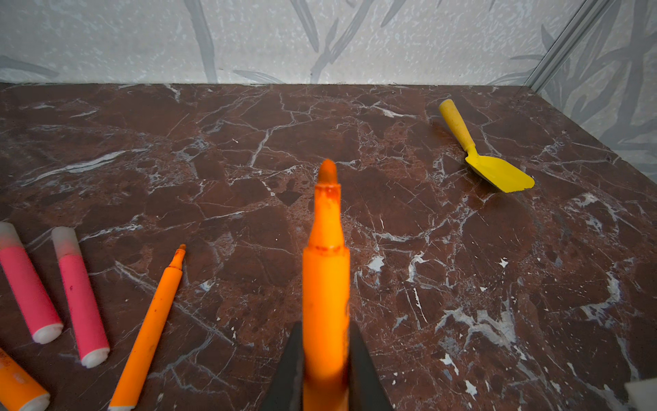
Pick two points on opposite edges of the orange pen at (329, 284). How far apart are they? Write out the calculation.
Real size ≈ 1.4 cm
Opposite edges: (302, 284), (349, 285)
Size in the image = √((349 - 302)² + (285 - 284)²) = 47 px
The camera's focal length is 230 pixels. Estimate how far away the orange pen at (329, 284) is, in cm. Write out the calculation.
Depth = focal length · real size / size in the image = 230 · 1.4 / 47 = 6.9 cm
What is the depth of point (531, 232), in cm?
30.6
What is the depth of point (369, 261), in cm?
25.4
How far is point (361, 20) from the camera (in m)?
0.442
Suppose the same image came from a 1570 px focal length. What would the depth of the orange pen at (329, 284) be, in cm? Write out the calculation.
Depth = focal length · real size / size in the image = 1570 · 1.4 / 47 = 46.8 cm
